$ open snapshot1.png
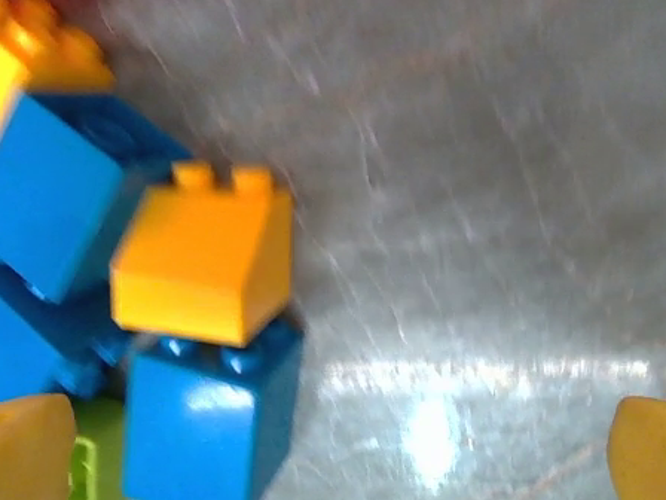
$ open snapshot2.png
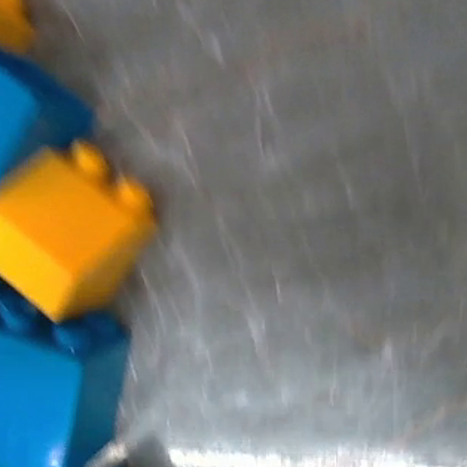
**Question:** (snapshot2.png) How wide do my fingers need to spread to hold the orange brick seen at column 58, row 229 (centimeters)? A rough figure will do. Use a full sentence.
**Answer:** Measured across, the orange brick seen at column 58, row 229 comes to 4cm.

